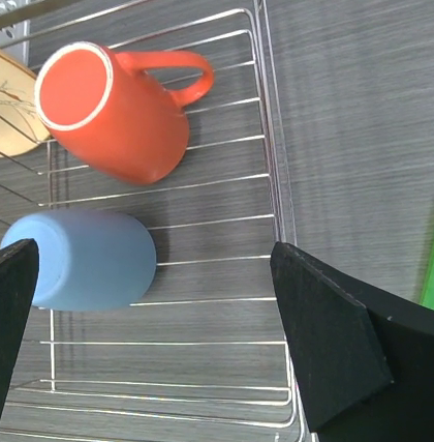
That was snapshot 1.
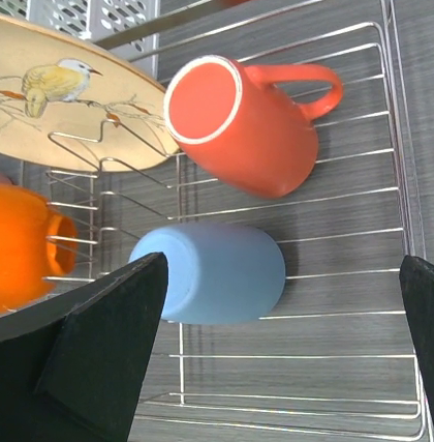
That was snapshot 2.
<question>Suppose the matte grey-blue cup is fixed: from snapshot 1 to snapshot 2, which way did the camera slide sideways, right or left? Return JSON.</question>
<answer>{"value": "left"}</answer>
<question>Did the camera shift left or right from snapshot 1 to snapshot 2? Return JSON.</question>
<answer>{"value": "left"}</answer>
